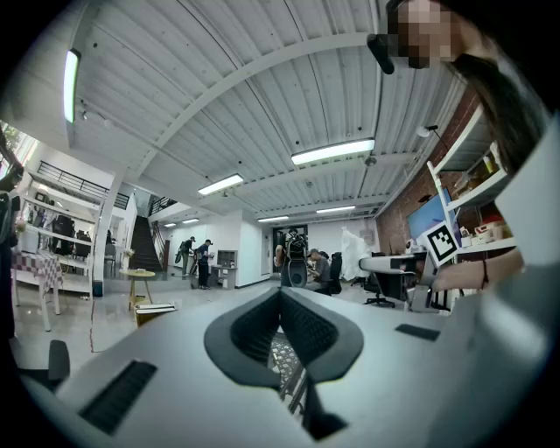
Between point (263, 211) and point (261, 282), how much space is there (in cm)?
281.6

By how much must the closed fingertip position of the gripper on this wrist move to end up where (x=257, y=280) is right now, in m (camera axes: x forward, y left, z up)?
(4.705, 0.801, -2.170)

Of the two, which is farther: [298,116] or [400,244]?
[400,244]

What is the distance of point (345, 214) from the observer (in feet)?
16.783

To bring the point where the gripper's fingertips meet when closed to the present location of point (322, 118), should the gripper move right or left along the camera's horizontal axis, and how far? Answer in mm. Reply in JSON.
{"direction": "right", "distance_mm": 612}

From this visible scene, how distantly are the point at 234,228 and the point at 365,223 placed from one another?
17.289 ft

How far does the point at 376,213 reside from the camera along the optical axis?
4619 millimetres

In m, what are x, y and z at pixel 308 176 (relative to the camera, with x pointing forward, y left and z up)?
(2.647, -0.631, 0.977)

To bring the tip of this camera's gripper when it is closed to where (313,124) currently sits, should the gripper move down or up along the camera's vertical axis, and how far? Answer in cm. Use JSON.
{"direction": "up", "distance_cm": 148.5}

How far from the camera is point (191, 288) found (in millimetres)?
3284

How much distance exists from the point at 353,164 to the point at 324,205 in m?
2.141

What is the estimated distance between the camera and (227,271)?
3.903 meters

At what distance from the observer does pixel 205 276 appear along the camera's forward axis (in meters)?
3.660

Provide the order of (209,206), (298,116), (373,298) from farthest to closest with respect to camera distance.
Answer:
1. (209,206)
2. (373,298)
3. (298,116)

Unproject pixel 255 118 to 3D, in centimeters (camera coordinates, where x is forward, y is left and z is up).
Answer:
(154.2, 32.2, 145.0)

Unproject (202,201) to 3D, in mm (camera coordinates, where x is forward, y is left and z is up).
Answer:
(3773, 2361, 660)

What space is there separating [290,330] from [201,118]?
231.3cm

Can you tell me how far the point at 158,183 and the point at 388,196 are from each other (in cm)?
687.1

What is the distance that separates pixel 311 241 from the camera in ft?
17.605

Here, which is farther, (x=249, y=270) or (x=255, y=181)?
(x=249, y=270)

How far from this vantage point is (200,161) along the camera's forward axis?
7.433 feet

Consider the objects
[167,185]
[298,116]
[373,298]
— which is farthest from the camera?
[167,185]

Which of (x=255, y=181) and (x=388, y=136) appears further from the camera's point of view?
(x=255, y=181)

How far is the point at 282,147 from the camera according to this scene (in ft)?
6.876

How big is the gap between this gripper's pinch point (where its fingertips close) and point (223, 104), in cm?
207.4

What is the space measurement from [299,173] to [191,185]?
9.176ft

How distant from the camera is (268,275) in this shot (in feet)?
17.834
